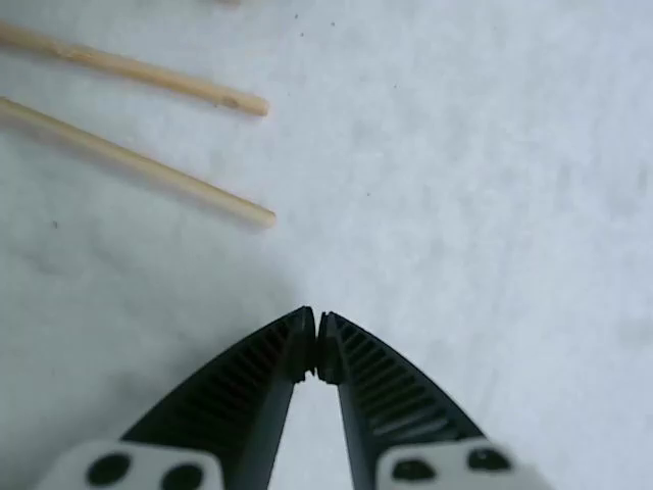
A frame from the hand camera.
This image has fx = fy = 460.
Tell me the distance between the camera and the spot at pixel 231,306. Report lengths in centimetres. -> 15.9
Please determine whether the spot at pixel 589,418 is closer to the camera than the spot at pixel 155,426. -> no
What's the distance to the spot at pixel 442,123 from the camera position, in centimetres? -> 18.4
Tell me the distance from the viewpoint to the spot at pixel 614,167. Report lengths in centimetres. -> 20.2
please estimate depth for the spot at pixel 349,202
Report lengths in centimetres. -> 17.3
Quick one: depth of the spot at pixel 601,453, in centimetres? -> 18.8
If you measured straight from the spot at pixel 231,306 to the spot at pixel 349,202 with a ruler, what would you get, in centimetres? -> 5.7
How far is the spot at pixel 442,123 from the spot at pixel 589,418, in centimetres? -> 13.4
